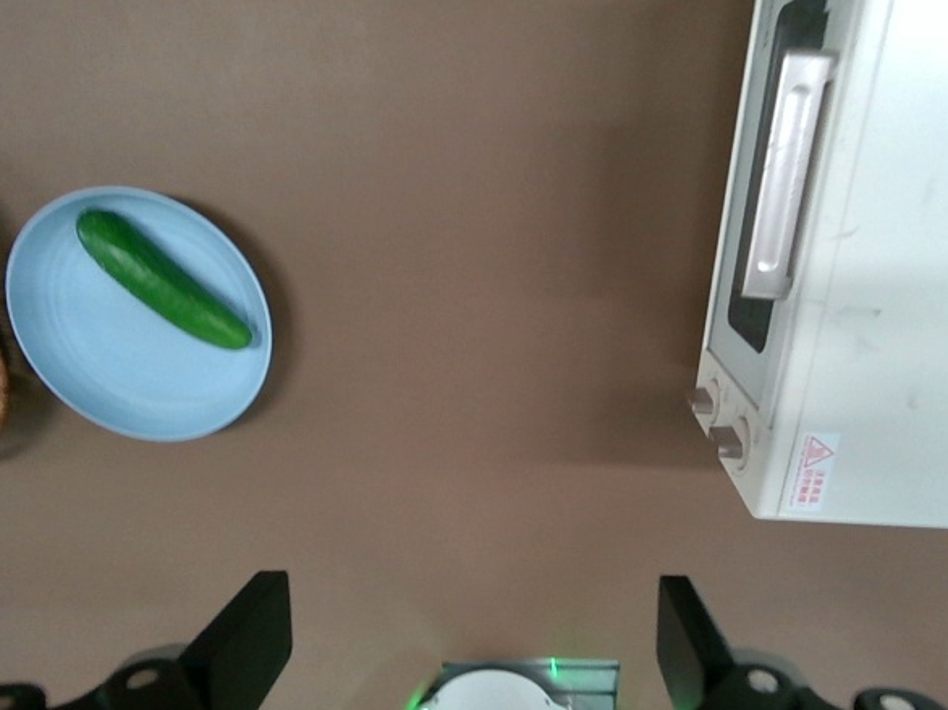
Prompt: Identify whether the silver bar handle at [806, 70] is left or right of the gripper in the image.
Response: Right for the silver bar handle at [806, 70].

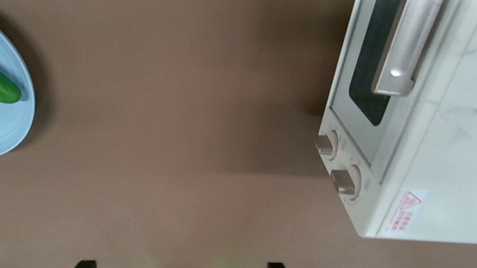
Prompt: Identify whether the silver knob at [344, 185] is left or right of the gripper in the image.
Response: Right for the silver knob at [344, 185].

